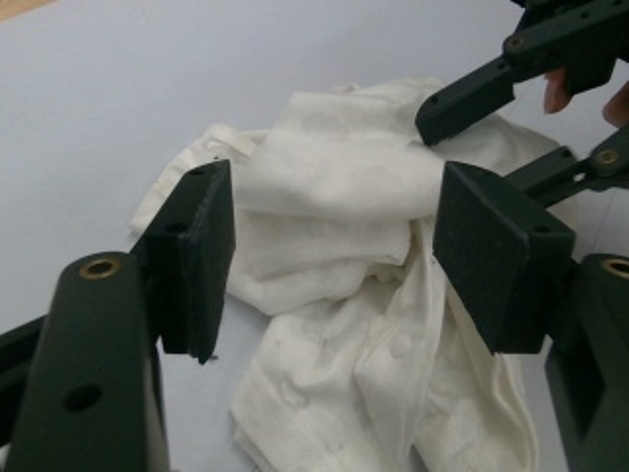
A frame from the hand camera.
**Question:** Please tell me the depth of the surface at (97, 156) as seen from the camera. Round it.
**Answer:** 24 centimetres.

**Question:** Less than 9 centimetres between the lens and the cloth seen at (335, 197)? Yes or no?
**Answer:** No.

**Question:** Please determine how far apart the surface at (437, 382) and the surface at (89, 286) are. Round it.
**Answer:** 17 centimetres.

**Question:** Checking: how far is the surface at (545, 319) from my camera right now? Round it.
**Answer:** 8 centimetres.

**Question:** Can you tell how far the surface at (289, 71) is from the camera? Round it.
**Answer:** 31 centimetres.

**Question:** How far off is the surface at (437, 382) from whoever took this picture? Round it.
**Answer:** 20 centimetres.

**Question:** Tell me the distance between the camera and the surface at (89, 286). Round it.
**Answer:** 7 centimetres.

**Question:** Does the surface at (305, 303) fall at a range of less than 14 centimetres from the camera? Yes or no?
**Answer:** No.

